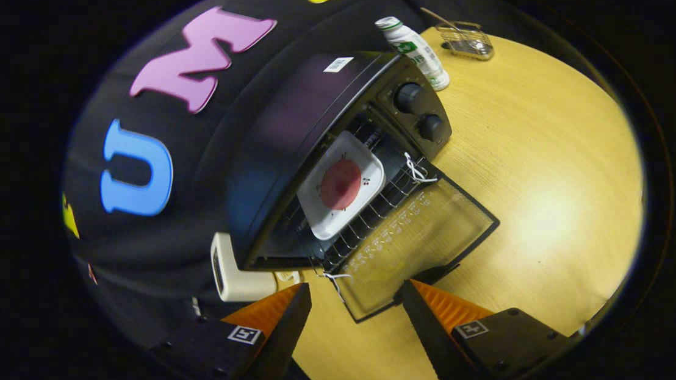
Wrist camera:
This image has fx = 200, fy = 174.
The depth at the round red food at (340, 184) is 0.303 m.
Seen from the camera, the point at (498, 272) lies at a depth of 0.177 m.
The point at (388, 295) and the point at (336, 338) are 0.193 m apart.
